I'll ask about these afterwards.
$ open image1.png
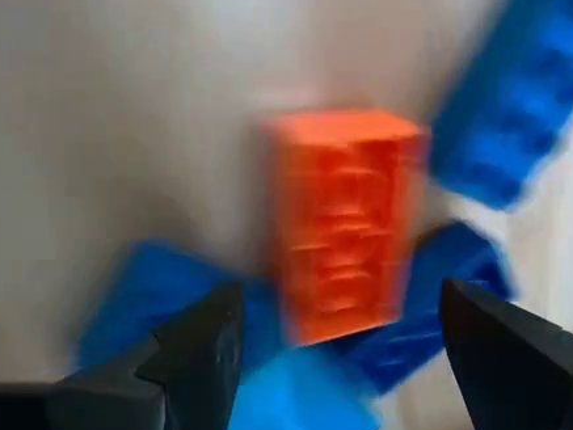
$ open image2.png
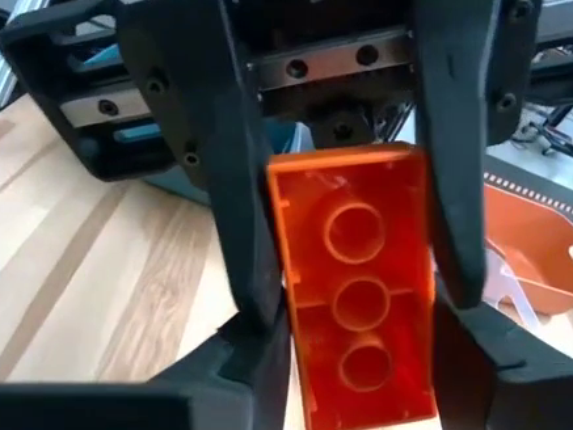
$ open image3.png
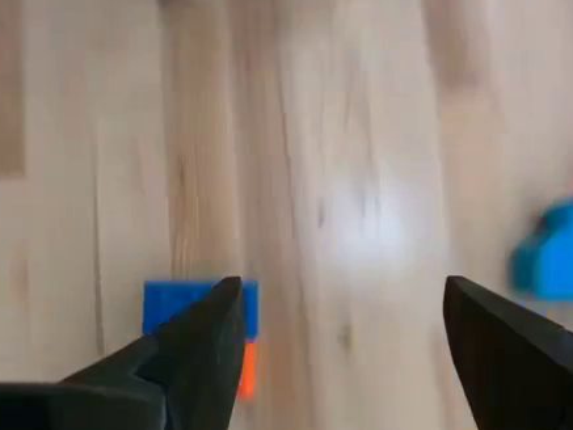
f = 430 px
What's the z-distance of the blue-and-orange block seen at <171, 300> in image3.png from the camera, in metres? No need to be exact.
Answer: Approximately 0.24 m
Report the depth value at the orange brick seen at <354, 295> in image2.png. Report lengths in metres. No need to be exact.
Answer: Approximately 0.09 m
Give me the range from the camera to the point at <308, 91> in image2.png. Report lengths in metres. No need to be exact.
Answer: Approximately 0.13 m
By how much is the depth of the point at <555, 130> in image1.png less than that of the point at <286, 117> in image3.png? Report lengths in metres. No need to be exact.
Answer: 0.14 m
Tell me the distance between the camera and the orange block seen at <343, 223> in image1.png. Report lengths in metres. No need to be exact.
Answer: Approximately 0.11 m
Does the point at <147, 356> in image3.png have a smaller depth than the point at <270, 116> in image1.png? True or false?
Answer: True
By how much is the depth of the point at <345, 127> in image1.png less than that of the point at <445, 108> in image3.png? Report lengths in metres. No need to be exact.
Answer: 0.16 m
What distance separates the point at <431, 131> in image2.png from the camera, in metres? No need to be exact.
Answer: Approximately 0.08 m
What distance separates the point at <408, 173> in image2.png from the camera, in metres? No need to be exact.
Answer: Approximately 0.08 m
